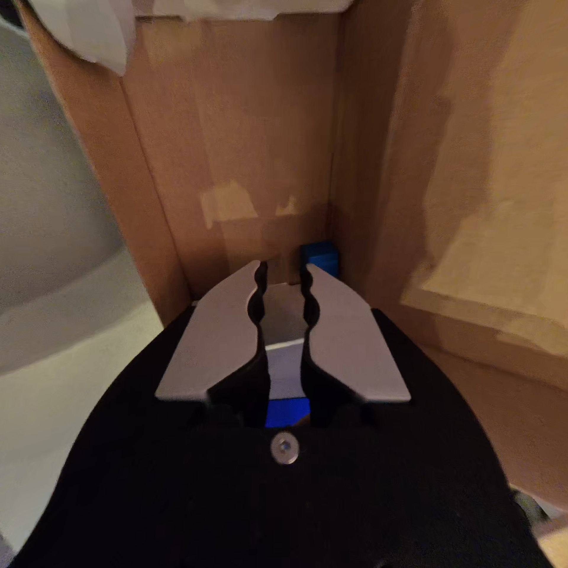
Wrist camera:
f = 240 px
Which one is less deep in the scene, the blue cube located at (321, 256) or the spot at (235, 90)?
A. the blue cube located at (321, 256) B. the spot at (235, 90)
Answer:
B
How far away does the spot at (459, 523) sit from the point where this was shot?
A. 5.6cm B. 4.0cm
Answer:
B
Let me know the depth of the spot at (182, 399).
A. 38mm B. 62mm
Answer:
B
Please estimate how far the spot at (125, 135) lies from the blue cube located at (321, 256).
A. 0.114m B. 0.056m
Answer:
A
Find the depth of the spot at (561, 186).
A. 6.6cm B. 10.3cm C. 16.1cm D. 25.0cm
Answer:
A
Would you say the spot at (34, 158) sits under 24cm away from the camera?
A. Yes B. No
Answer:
A
